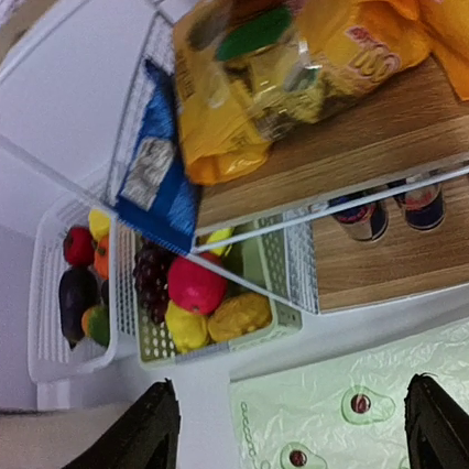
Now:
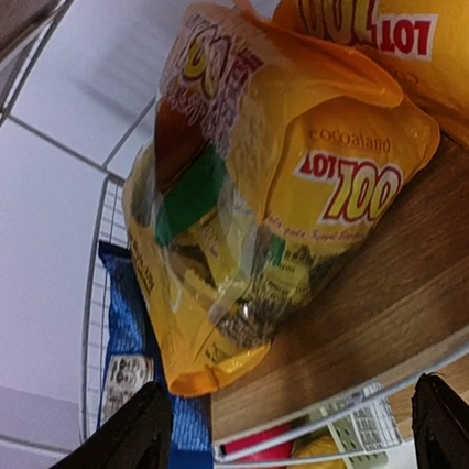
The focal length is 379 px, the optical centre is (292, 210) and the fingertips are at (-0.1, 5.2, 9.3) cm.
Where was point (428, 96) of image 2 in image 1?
[431, 23]
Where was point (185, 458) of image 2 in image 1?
[173, 235]
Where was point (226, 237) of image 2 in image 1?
[276, 63]
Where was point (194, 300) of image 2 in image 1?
[235, 100]
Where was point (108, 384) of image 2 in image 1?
[138, 156]
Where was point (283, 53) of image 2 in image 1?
out of view
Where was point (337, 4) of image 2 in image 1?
out of view
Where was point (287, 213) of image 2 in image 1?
[328, 52]
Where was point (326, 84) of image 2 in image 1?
out of view
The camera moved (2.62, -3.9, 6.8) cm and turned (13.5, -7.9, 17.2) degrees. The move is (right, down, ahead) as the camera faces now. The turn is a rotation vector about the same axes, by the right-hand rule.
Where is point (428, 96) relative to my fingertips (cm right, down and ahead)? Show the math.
Same point in image 1: (431, 23)
Lens distortion: too large to triangulate
Estimated depth: about 10.9 cm
Right of the camera: about 4.2 cm
Down from the camera: about -3.5 cm
Offset = (right, down, depth) - fingertips = (4.2, -3.5, 10.9) - (-0.1, 5.2, 9.3) = (4.3, -8.7, 1.6) cm
Would closing now pinch that exact spot? no
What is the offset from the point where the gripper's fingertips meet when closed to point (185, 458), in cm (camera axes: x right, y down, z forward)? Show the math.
Same point in image 1: (173, 235)
Lens distortion: too large to triangulate
Estimated depth: about 15.2 cm
Right of the camera: about -5.2 cm
Down from the camera: about 12.1 cm
Offset = (right, down, depth) - fingertips = (-5.2, 12.1, 15.2) - (-0.1, 5.2, 9.3) = (-5.1, 6.9, 5.9) cm
Would closing now pinch that exact spot? no
